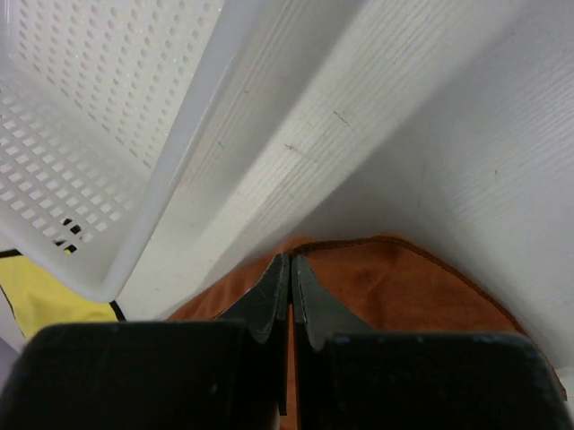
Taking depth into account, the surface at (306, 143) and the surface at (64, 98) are 8.9 inches apart.
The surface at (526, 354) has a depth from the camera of 1.3 inches.
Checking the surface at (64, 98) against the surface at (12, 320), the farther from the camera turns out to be the surface at (12, 320).
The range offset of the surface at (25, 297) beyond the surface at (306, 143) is 12.6 inches.
